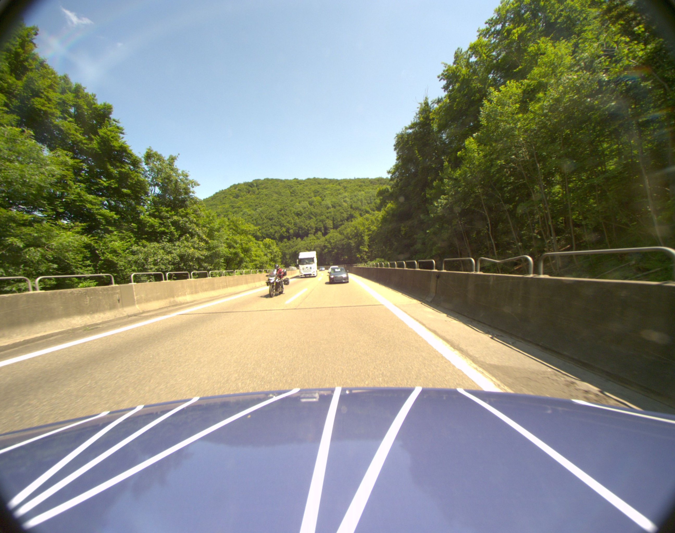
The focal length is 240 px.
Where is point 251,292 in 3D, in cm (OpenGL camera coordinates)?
(-661, -173, -1796)

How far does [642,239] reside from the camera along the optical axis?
18.5 metres

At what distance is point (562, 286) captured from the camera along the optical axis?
19.8 metres

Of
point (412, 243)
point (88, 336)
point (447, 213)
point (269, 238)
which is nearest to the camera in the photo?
point (88, 336)

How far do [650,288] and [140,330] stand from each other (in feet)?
79.1

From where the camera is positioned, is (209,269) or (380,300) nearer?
(380,300)

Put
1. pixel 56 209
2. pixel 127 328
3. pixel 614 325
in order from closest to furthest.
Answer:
1. pixel 614 325
2. pixel 127 328
3. pixel 56 209

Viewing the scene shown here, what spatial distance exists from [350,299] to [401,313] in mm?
4124

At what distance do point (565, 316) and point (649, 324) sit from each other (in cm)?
98

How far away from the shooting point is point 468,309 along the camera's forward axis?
6270mm

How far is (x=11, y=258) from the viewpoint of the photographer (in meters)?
8.47

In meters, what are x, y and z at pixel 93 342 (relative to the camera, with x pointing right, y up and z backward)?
(-6.22, -1.86, -6.01)

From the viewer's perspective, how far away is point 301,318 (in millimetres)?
7659

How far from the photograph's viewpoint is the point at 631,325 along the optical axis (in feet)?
9.07

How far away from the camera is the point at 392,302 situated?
34.7 ft

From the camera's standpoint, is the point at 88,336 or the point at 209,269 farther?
the point at 209,269

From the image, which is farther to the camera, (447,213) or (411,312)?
(447,213)

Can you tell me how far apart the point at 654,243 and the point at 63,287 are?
128 feet

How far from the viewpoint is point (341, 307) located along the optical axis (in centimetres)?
990

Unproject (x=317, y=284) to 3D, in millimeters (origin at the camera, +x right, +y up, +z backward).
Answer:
(-1921, -1402, -21292)

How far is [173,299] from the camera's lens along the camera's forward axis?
11.1 metres

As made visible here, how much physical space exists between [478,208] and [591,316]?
101 ft

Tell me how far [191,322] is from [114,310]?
283 centimetres
